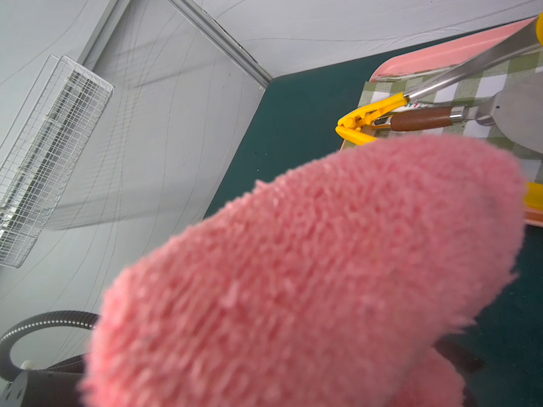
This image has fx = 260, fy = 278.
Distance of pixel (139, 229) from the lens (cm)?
71cm.
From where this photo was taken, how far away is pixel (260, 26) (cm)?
59cm.
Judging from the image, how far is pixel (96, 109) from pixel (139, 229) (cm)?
29cm.
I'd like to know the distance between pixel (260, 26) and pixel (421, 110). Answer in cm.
43cm.
